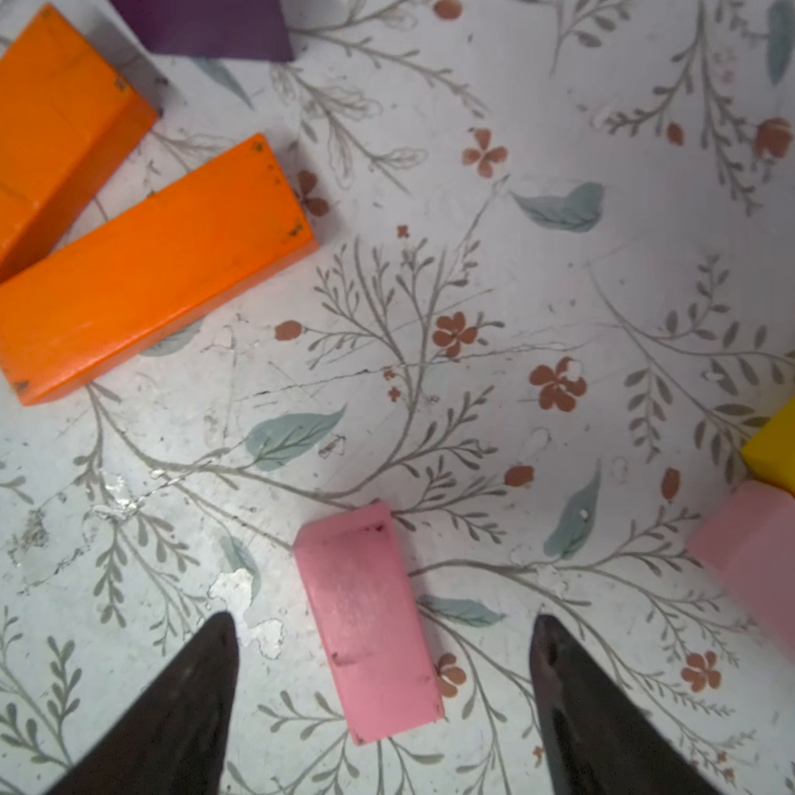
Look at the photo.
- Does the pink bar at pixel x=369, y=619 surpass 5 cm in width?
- No.
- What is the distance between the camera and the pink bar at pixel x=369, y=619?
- Depth: 5.0 in.
